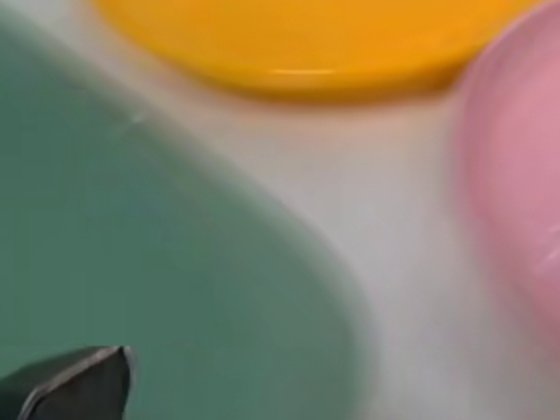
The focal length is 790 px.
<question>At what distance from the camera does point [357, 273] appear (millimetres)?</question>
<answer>214 millimetres</answer>
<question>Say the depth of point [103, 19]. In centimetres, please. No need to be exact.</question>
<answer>32 centimetres</answer>
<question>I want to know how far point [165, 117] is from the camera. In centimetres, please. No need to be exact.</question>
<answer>28 centimetres</answer>
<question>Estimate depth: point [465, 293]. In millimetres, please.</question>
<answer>204 millimetres</answer>
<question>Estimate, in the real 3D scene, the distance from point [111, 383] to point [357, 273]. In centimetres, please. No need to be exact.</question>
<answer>13 centimetres</answer>
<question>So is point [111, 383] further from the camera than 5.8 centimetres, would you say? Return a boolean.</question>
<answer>true</answer>
